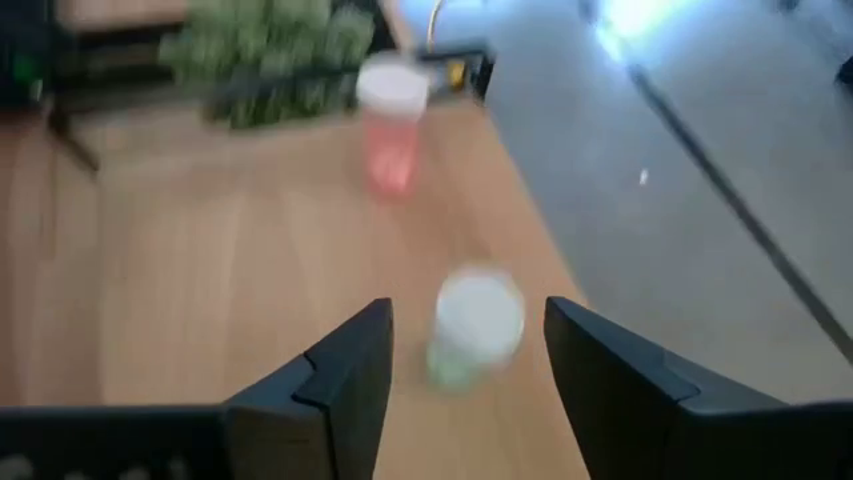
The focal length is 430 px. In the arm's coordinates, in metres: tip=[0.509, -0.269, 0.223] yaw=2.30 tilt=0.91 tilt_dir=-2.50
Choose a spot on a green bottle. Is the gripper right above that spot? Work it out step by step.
Green bottle: at (469, 327)
Spot straight below the gripper: (467, 331)
Gap right in the image: about 0.001 m
Gap up in the image: about 0.001 m
Image right, in the arm's axes = (cos(yaw), sin(yaw)) = (cos(2.30), sin(2.30)) = (-0.666, 0.746)
Image up, in the arm's axes = (-sin(yaw), cos(yaw)) = (-0.746, -0.666)
Move = gap right * image right + gap up * image up = 0.001 * (-0.666, 0.746) + 0.001 * (-0.746, -0.666) = (-0.001, 0.000) m
Goal = tip + move = (0.509, -0.269) + (-0.001, 0.000) = (0.508, -0.269) m
Distance to move = sqrt((-0.001)^2 + 0.000^2) = 0.001 m
Lined up (within 0.02 m)? 0.001 < 0.02, so yes
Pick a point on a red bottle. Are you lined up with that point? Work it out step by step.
Red bottle: at (392, 127)
Spot straight below the gripper: (467, 331)
Gap right in the image: about -0.025 m
Gap up in the image: about 0.091 m
Image right, in the arm's axes = (cos(yaw), sin(yaw)) = (cos(2.30), sin(2.30)) = (-0.666, 0.746)
Image up, in the arm's axes = (-sin(yaw), cos(yaw)) = (-0.746, -0.666)
Move = gap right * image right + gap up * image up = -0.025 * (-0.666, 0.746) + 0.091 * (-0.746, -0.666) = (-0.051, -0.079) m
Goal = tip + move = (0.509, -0.269) + (-0.051, -0.079) = (0.458, -0.348) m
Distance to move = sqrt((-0.051)^2 + (-0.079)^2) = 0.094 m
Lined up (within 0.02 m)? 0.094 >= 0.02, so no
